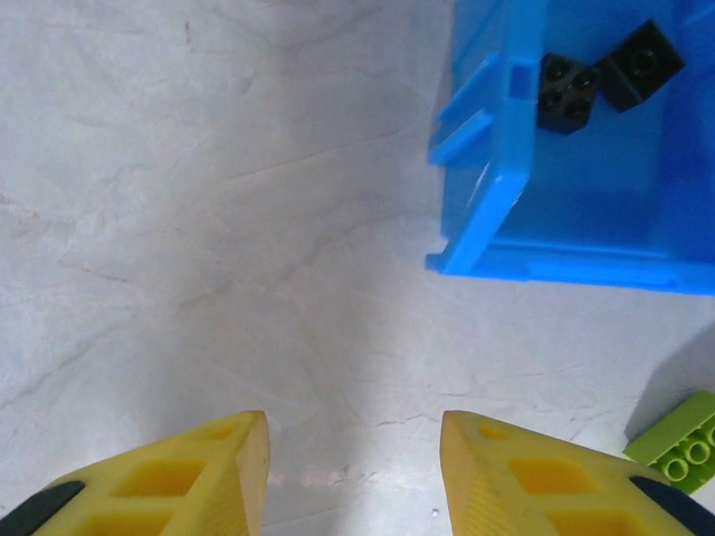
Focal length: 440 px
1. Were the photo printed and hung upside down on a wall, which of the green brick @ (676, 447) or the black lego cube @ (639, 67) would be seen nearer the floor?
the black lego cube
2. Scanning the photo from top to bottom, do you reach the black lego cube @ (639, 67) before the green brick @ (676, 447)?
yes
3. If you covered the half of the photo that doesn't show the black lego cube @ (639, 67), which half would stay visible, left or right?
right
